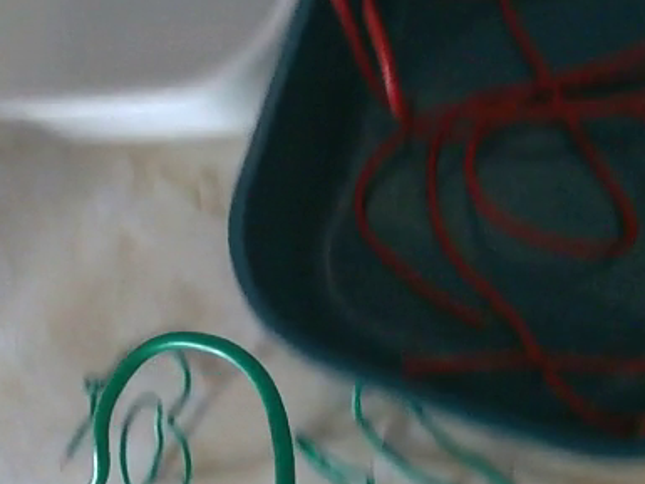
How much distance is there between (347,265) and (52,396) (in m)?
0.146

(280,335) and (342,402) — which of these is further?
(342,402)

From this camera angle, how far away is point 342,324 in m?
0.257

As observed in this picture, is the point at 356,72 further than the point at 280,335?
Yes

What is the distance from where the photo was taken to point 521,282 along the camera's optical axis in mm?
250

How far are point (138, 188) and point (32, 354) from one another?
3.57 inches

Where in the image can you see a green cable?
(190,339)

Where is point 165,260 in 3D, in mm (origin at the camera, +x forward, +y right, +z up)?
(288, -70, -8)

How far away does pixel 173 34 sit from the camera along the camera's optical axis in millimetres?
311

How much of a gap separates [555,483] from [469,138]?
133 millimetres

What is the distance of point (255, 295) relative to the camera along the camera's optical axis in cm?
20.5

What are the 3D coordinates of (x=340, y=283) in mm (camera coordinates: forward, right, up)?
(264, 7, -17)

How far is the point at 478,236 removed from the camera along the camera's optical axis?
10.15 inches

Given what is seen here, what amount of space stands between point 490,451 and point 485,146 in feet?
0.382

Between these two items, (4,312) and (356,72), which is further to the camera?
(4,312)

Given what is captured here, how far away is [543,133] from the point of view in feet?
0.858

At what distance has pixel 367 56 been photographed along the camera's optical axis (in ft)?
0.759

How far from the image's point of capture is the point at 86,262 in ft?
0.971
